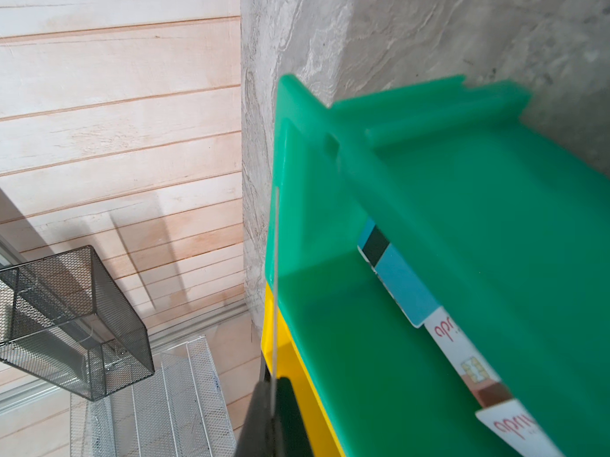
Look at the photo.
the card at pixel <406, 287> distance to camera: 16 centimeters.
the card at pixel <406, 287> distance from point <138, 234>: 49 centimeters.
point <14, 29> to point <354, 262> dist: 37 centimeters.
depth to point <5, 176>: 34 centimeters.
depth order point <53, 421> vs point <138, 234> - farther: Point <53, 421>.
